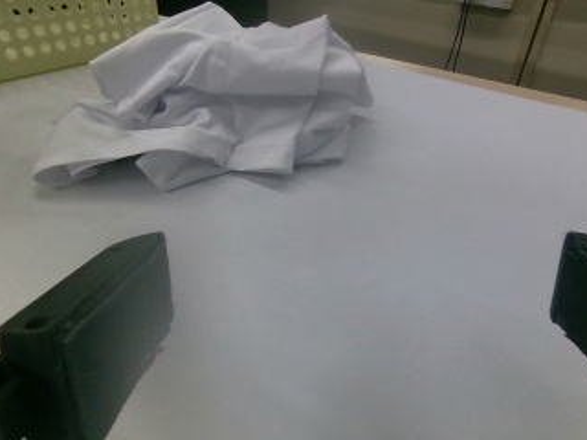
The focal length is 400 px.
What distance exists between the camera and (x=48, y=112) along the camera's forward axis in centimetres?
33.3

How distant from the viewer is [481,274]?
0.605ft

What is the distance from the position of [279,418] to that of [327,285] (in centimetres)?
6.3

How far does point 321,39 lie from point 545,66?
1.345 meters

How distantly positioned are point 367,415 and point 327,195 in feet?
0.436

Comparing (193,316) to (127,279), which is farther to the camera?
(193,316)

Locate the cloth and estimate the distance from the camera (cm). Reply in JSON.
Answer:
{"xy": [211, 90], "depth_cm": 24.6}

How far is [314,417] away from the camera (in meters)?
0.134

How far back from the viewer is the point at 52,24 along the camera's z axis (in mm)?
398

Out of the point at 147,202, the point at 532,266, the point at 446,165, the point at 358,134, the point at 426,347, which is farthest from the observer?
the point at 358,134

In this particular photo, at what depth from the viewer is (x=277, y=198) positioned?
0.236 metres

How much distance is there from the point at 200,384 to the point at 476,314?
0.115 metres

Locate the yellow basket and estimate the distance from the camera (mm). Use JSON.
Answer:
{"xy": [35, 35], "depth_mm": 391}

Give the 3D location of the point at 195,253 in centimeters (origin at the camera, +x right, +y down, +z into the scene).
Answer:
(-4.8, 1.7, 20.0)

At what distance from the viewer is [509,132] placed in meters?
0.306

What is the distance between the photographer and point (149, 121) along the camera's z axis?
242 millimetres

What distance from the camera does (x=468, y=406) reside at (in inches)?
5.31

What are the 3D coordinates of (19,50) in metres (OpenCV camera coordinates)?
(-0.252, -0.157, 0.386)

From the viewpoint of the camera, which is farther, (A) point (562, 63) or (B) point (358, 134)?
(A) point (562, 63)
